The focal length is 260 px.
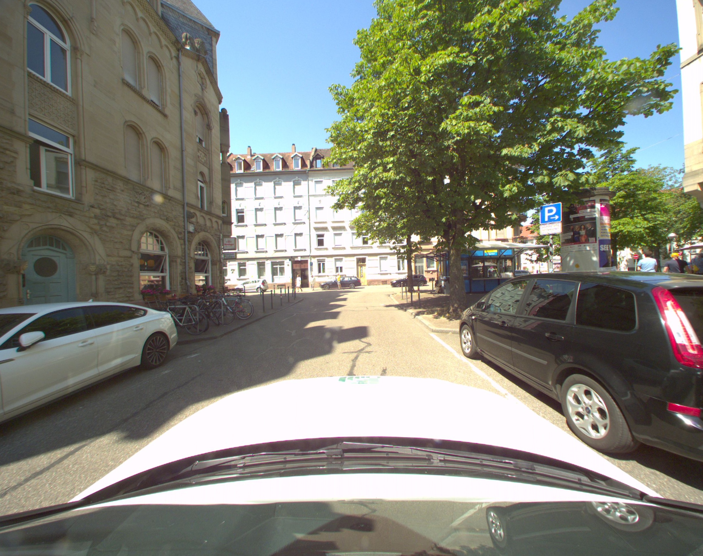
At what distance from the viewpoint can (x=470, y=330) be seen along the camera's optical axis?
15.9 feet

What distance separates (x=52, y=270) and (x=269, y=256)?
26594 millimetres

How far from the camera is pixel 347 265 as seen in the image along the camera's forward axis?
35341 mm

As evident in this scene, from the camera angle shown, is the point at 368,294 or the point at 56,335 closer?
the point at 56,335

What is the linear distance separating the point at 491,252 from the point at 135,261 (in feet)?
58.1

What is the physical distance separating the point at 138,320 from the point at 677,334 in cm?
703

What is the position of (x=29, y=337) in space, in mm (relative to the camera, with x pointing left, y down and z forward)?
(3890, 716, 3132)

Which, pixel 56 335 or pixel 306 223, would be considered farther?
pixel 306 223

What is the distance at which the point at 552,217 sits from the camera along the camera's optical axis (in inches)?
239

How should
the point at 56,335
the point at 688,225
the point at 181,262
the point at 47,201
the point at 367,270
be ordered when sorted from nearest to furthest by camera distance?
the point at 56,335
the point at 47,201
the point at 181,262
the point at 688,225
the point at 367,270

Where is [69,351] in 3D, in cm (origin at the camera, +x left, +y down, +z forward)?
(383, 99, 352)

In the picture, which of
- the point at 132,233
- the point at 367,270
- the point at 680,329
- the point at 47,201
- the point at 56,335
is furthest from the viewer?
the point at 367,270

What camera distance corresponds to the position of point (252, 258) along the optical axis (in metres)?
35.5

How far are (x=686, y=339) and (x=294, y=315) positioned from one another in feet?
35.4

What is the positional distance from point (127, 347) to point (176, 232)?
9.86 meters

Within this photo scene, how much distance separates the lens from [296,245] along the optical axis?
3556cm

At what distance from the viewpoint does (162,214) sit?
38.4 ft

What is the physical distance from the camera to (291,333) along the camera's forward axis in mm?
7379

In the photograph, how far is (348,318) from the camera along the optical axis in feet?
31.6

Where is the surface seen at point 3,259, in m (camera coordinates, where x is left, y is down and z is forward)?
(8.59, -0.41, 6.41)

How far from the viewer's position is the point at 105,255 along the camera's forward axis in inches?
354

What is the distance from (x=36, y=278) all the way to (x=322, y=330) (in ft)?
26.9
